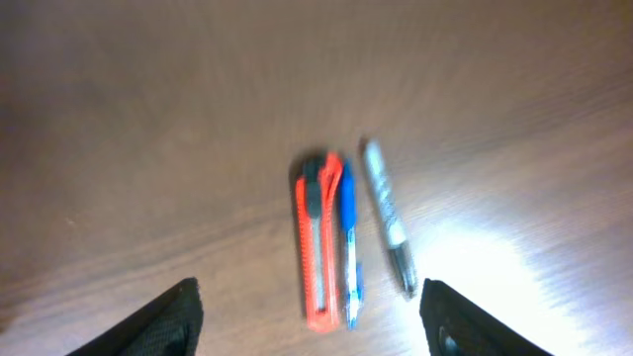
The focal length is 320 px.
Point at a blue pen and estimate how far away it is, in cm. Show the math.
Position in the image: (348, 197)
Edge pixels: (345, 162), (355, 325)
Size in pixels = sqrt((355 - 345)**2 + (325 - 162)**2) = 163 px
Real size ~ 14.0 cm
Distance from the camera = focal length * real size / size in pixels = 320 * 14.0 / 163 = 27.5 cm
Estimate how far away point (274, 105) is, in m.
0.263
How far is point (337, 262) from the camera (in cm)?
27.4
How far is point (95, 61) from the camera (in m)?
0.254
